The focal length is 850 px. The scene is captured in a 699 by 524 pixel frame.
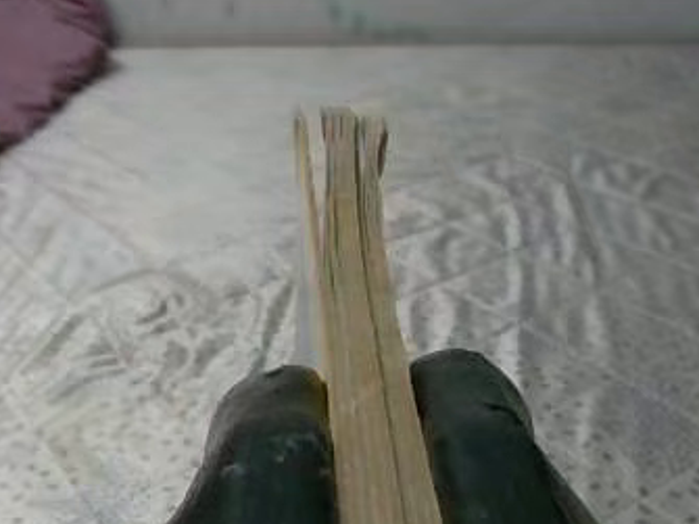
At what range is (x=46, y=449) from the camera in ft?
2.014

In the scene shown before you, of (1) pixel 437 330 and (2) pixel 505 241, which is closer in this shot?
(1) pixel 437 330

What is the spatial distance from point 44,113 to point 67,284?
520mm

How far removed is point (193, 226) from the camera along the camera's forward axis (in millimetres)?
931

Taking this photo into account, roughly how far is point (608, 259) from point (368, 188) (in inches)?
29.38

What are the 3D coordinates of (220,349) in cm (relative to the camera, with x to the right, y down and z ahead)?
(-11.2, 7.6, 72.1)

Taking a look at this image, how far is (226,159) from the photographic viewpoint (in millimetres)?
1089

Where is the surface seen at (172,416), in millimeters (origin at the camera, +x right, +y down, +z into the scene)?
(-138, 120, 642)

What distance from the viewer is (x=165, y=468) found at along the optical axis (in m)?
0.591

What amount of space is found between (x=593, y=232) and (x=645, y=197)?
0.353 feet

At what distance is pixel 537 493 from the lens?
0.067 metres

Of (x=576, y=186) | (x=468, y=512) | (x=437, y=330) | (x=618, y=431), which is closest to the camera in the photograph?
(x=468, y=512)

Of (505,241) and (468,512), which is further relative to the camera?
(505,241)

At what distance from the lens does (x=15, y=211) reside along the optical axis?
3.227 feet

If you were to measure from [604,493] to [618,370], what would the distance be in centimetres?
14.5

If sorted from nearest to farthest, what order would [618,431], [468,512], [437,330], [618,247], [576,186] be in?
[468,512] < [618,431] < [437,330] < [618,247] < [576,186]

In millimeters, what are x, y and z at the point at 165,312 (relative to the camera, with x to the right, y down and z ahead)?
(-171, 47, 776)

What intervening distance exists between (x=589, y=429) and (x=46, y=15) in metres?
1.192

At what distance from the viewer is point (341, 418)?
79mm

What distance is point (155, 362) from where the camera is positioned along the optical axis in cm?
70.9

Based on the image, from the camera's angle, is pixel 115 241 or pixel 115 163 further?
pixel 115 163

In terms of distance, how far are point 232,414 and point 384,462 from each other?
0.056ft

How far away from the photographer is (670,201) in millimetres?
939
